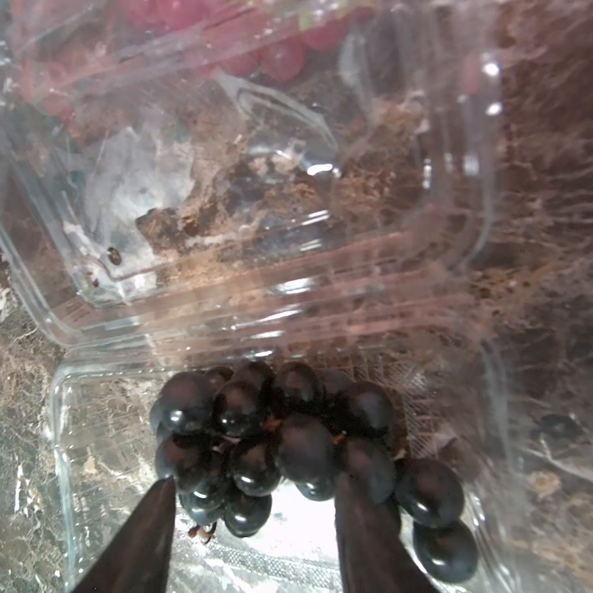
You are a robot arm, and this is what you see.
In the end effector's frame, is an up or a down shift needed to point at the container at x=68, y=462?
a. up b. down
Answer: b. down
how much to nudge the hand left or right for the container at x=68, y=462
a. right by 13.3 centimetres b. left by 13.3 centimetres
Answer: b. left by 13.3 centimetres
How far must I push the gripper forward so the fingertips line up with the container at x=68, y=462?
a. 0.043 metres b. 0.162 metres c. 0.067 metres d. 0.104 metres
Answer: d. 0.104 metres
